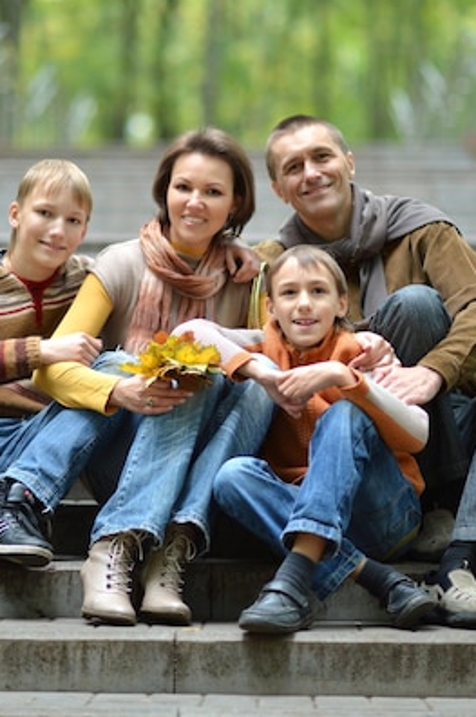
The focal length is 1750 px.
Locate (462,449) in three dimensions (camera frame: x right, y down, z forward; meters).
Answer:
(0.66, 0.27, 5.20)

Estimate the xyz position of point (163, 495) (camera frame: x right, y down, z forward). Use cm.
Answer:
(-21, 38, 488)

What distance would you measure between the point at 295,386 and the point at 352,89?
31.0 m

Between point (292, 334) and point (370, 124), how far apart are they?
980 inches

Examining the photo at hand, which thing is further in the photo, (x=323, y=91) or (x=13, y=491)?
(x=323, y=91)

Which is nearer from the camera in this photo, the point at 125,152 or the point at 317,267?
the point at 317,267

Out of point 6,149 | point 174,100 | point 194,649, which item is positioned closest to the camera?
point 194,649

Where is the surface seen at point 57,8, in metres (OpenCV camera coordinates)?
(-3.16, -6.11, 30.32)

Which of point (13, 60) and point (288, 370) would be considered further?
point (13, 60)

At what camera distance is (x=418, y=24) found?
2819 cm

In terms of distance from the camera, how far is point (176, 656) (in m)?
4.69

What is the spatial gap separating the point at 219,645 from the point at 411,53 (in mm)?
24433

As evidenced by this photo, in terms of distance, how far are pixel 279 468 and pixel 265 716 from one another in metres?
0.97

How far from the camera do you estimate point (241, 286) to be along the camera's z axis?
17.9 ft

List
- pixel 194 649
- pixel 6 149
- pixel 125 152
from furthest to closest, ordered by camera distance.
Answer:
pixel 6 149
pixel 125 152
pixel 194 649

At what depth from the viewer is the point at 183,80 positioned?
3171 centimetres

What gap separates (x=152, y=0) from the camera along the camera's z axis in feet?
102

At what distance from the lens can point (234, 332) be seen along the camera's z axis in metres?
5.22

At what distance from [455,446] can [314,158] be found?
3.34 feet

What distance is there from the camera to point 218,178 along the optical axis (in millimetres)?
5328

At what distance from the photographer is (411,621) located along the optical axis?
481cm

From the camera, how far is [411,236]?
5583 millimetres

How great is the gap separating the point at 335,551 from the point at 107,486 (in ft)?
2.65
